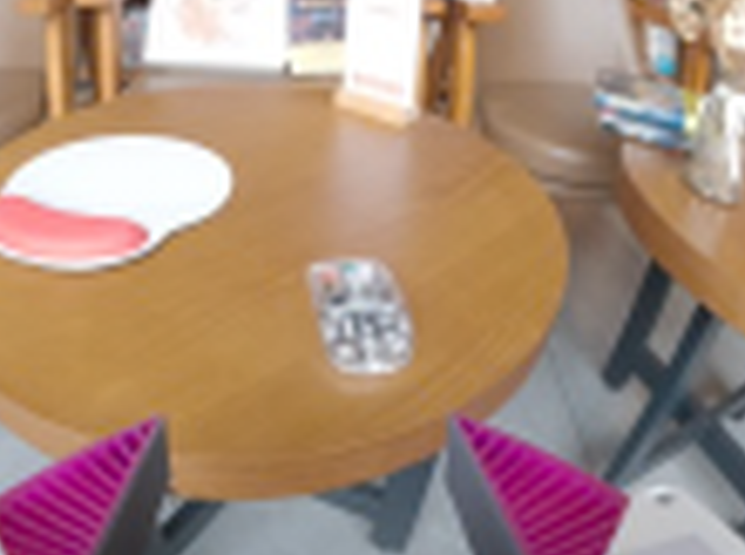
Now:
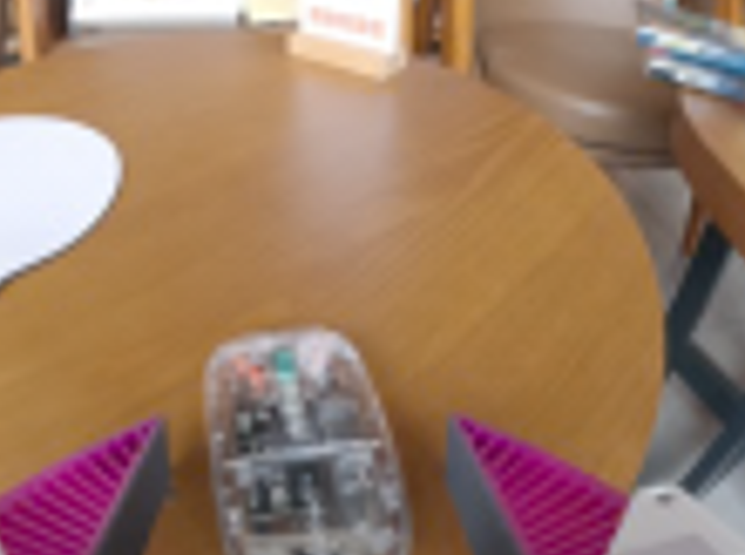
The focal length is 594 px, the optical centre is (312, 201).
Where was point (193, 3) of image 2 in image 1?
[245, 53]
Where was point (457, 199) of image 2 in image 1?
[445, 203]
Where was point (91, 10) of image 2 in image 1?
[159, 52]
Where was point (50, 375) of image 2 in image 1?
[211, 280]
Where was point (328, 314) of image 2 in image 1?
[368, 256]
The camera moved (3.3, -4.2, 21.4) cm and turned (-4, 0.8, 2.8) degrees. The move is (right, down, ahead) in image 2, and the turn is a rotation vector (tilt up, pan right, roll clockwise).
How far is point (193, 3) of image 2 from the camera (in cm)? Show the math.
In image 1: (245, 53)
Lens distortion: too large to triangulate
Depth ~ 97.7 cm
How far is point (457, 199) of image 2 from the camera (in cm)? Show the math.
In image 1: (445, 203)
Lens distortion: small
With the camera's turn undone = (445, 203) rotated by (4, -0.8, -2.8) degrees = (436, 155)
Disparity in y = 155 - 199 = -44 px
Pixels from centre = 155 - 201 = -46 px
Depth = (focal length * move down - pixels from centre * move ahead) / disparity = (594 * (-4.2) - (-46) * 21.4) / (-44) = (-2494.8 - (-984.4)) / (-44) = -1510.4 / (-44) = 34.3 cm
